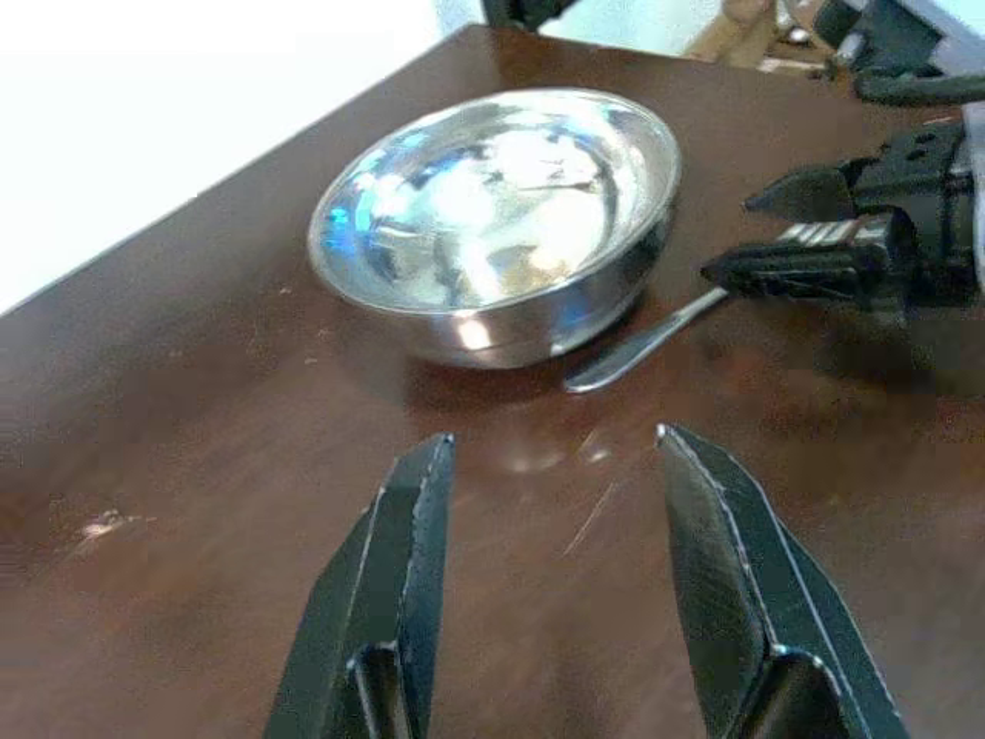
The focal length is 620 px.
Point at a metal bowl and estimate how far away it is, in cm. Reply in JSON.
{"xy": [497, 230], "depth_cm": 31.0}
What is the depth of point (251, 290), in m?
0.400
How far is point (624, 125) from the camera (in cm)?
29.4
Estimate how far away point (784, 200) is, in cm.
25.9
